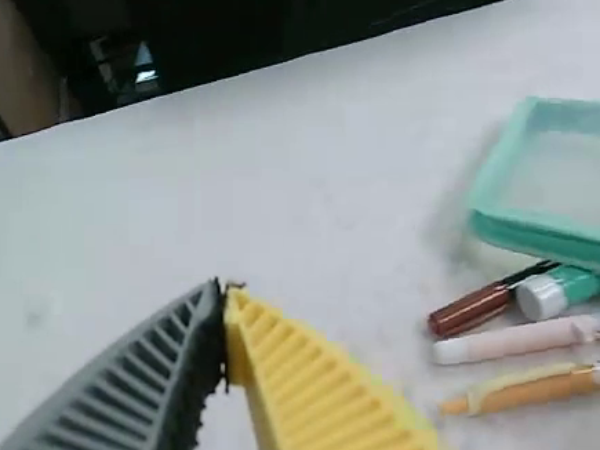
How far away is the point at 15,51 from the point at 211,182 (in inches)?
35.39

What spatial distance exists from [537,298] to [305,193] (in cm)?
16.2

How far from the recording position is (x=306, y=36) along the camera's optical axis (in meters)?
0.634

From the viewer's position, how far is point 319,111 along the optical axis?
0.474m

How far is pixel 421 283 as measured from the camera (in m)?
0.336

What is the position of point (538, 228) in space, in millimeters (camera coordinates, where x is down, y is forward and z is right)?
(1, 301, 111)

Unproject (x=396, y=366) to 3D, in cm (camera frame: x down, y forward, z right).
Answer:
(6.7, 30.3, 4.5)

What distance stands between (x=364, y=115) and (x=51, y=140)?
0.874ft

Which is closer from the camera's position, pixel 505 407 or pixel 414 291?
pixel 505 407

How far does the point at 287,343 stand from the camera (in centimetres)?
11.7

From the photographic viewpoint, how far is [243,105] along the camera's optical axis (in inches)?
19.67

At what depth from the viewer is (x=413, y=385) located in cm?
29.4

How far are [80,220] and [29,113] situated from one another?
77.5 cm

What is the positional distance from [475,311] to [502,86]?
213mm

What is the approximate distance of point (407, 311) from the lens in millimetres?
325

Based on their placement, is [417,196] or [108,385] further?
[417,196]

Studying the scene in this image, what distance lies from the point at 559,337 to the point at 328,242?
133 millimetres

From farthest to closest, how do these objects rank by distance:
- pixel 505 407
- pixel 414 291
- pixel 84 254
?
pixel 84 254, pixel 414 291, pixel 505 407

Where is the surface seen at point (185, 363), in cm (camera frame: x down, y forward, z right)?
(2.4, 10.7, -2.0)

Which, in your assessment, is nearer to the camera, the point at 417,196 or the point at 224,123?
the point at 417,196

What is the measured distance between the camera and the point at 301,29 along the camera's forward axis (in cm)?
62.7

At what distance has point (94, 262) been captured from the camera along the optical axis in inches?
15.65

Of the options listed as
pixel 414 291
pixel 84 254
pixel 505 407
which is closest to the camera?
pixel 505 407
